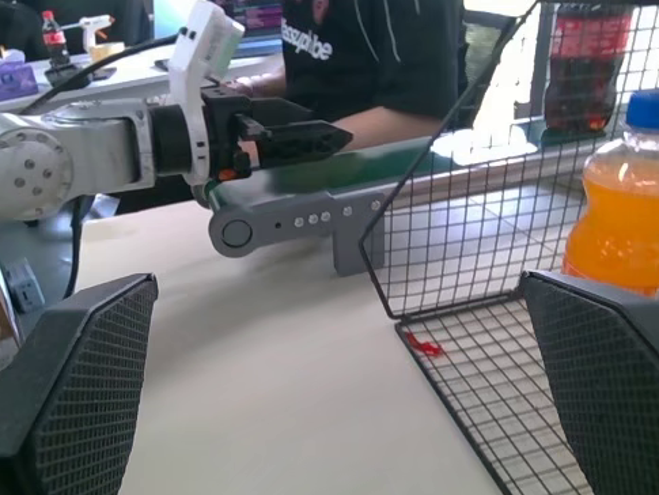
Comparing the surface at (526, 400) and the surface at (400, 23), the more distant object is the surface at (400, 23).
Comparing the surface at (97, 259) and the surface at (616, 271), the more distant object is the surface at (97, 259).
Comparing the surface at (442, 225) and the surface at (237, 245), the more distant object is the surface at (442, 225).
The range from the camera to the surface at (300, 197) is 0.406 m.
